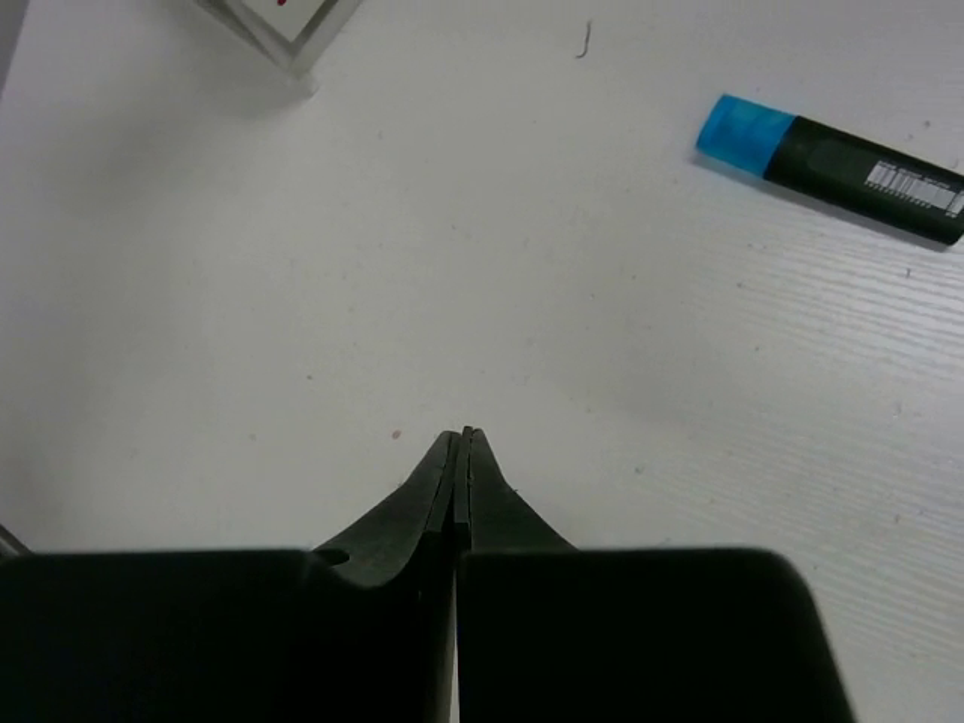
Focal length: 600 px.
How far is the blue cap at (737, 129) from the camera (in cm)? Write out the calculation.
True size ≈ 3.1 cm
Opposite edges: (708, 117), (778, 146)
Size in pixels = √((778 - 708)² + (146 - 117)²) = 76 px
Depth = focal length × true size / size in pixels = 600 × 3.1 / 76 = 24.5 cm
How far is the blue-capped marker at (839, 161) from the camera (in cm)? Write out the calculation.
True size ≈ 2.6 cm
Opposite edges: (825, 201), (849, 135)
Size in pixels = √((849 - 825)² + (201 - 135)²) = 70 px
Depth = focal length × true size / size in pixels = 600 × 2.6 / 70 = 22.3 cm
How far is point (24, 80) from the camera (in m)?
0.531
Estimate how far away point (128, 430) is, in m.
0.418
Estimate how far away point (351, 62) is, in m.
0.362
